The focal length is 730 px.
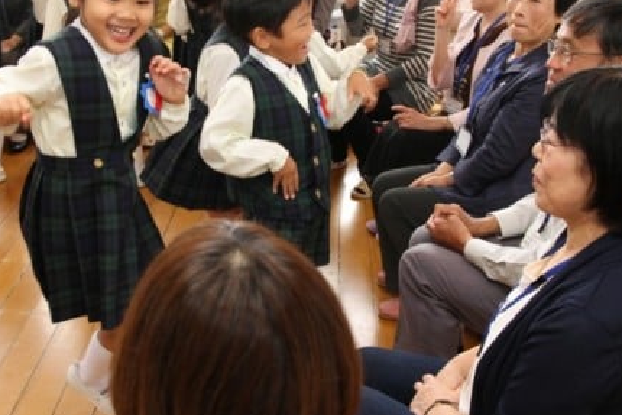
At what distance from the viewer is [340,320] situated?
0.75 m

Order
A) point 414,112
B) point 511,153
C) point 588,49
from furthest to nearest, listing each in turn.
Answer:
1. point 414,112
2. point 511,153
3. point 588,49

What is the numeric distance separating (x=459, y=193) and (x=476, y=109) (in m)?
0.29

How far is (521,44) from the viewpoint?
7.67ft

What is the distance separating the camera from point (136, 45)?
1.84 meters

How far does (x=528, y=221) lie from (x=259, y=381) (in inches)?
61.6

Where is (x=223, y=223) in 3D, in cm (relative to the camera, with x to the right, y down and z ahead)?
(-9, 2, 77)

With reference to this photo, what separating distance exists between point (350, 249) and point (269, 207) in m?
1.06

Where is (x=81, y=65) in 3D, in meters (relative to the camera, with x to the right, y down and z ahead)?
(-0.54, -0.33, 1.69)

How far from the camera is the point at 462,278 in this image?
1.95 m

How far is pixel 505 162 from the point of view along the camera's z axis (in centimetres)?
219

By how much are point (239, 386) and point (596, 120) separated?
30.5 inches

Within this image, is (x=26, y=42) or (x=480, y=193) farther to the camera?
(x=26, y=42)

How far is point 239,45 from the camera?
226cm

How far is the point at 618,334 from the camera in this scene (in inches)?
43.9

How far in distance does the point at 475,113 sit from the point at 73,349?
1528mm

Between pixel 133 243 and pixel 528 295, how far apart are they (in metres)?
1.07

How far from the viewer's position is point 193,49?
10.9 ft

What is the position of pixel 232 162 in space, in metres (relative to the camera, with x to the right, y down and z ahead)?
(-0.21, -0.12, 1.95)

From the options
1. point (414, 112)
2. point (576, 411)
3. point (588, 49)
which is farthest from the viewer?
point (414, 112)

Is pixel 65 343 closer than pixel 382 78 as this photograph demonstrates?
Yes

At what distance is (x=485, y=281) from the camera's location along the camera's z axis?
1.94 m

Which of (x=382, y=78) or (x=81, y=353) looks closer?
(x=81, y=353)
